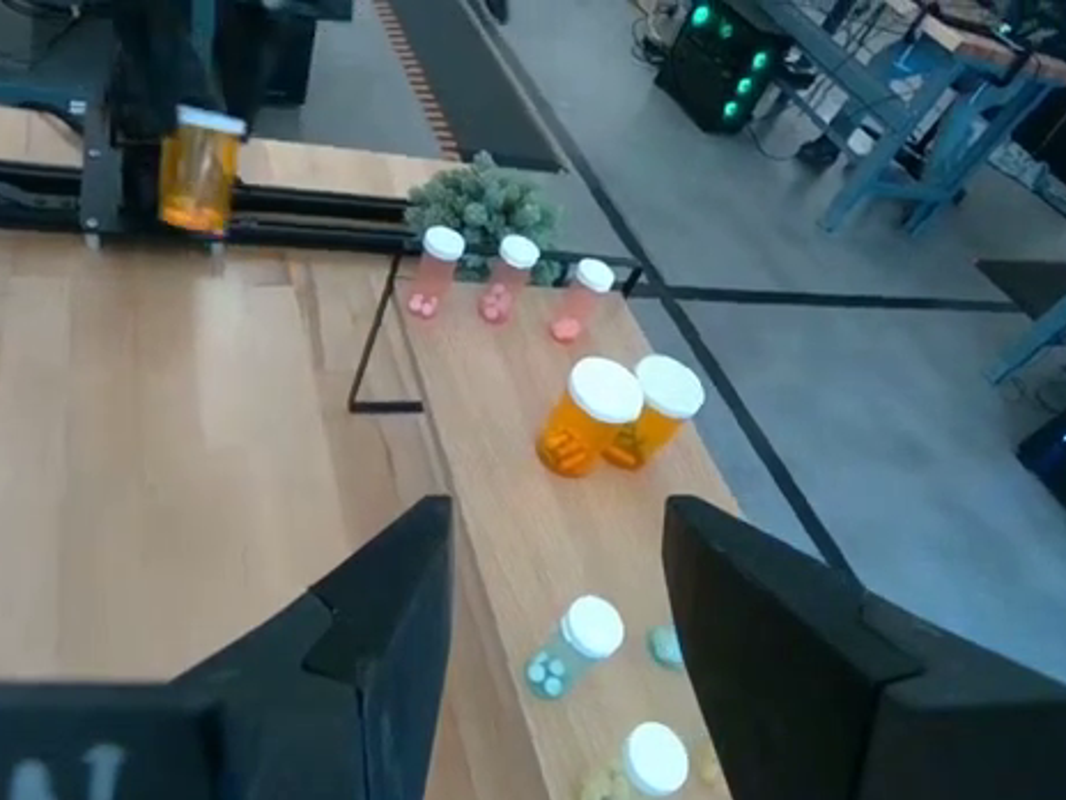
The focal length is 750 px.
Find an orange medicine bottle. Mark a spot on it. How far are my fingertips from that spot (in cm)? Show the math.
Where the fingertips would meet: pixel (552, 534), depth ~ 10.9 cm
Orange medicine bottle: pixel (600, 403), depth ~ 42.5 cm
Ahead = object depth - fingertip depth = 42.5 - 10.9 = 31.6 cm
Right of the fingertips ~ 5.8 cm
Down from the fingertips ~ -2.1 cm
Straight-line distance = sqrt(ahead**2 + right**2 + down**2) = sqrt(31.6**2 + 5.8**2 + (-2.1)**2) = 32.2 cm
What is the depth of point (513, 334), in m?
0.541
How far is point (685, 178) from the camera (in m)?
3.183
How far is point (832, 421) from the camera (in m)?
2.301
